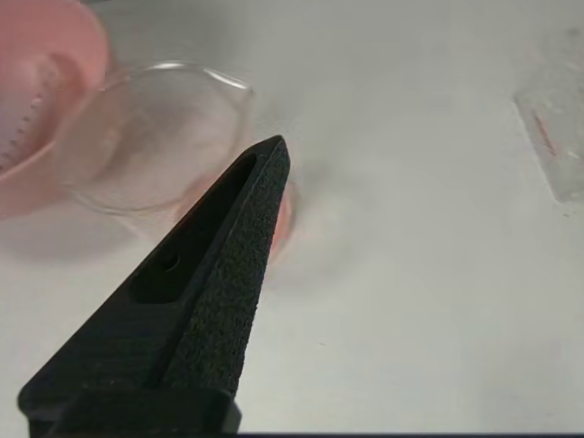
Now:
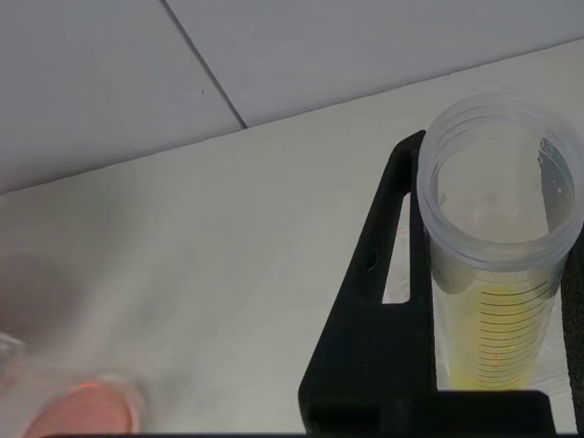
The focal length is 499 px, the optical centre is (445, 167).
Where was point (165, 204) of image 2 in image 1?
[264, 27]
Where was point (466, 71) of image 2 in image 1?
out of view
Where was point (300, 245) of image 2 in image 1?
[410, 68]
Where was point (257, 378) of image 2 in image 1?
[391, 173]
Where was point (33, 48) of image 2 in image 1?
out of view
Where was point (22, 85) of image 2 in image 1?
out of view
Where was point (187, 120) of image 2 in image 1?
out of view
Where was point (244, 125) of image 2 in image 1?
out of view
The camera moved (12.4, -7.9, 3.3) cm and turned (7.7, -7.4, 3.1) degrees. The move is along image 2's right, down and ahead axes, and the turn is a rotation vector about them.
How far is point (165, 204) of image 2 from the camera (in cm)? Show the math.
Same point in image 1: (264, 27)
Lens distortion: small
Corrected for the turn = (264, 27) rotated by (-7.7, 7.4, -3.1) degrees = (333, 109)
Parallax in x = 333 - 165 = 168 px
Pixels from centre = 333 - 445 = -112 px
Depth = (focal length * move right - pixels from centre * move ahead) / parallax = (499 * 12.4 - (-112) * 3.3) / 168 = (6187.6 - (-369.6)) / 168 = 6557.2 / 168 = 39.0 cm
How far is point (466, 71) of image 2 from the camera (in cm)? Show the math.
Same point in image 1: out of view, so can't triangulate
Estimated depth ≈ 43.6 cm
